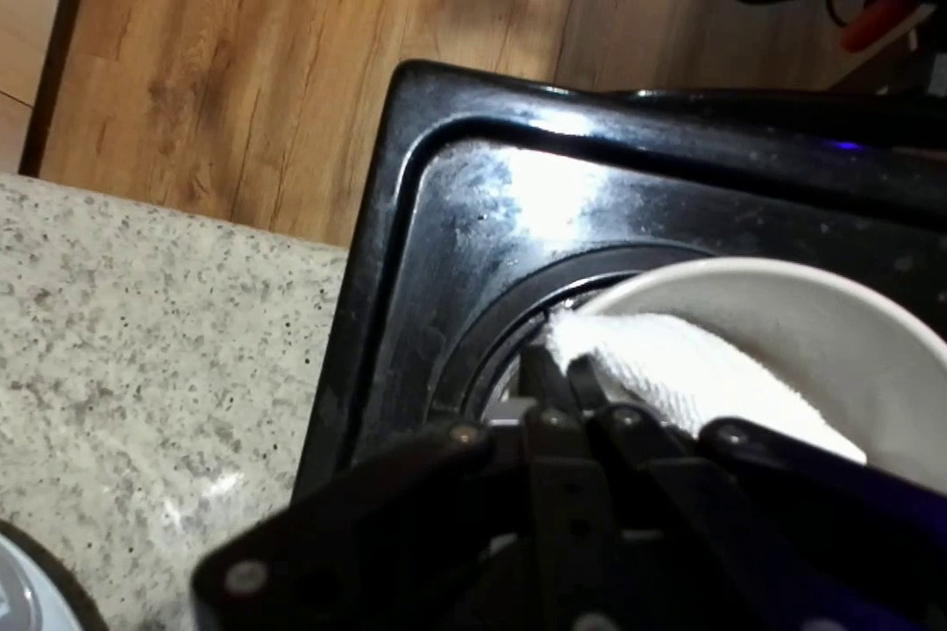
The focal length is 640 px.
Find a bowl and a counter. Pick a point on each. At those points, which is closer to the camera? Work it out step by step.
Bowl: at (889, 378), depth: about 19.0 cm
Counter: at (174, 350), depth: about 33.3 cm
Comparison: 19.0 < 33.3
Closer to the camera: bowl
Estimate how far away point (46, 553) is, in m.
0.336
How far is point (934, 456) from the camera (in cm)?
19.0
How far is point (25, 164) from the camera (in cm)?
127.9
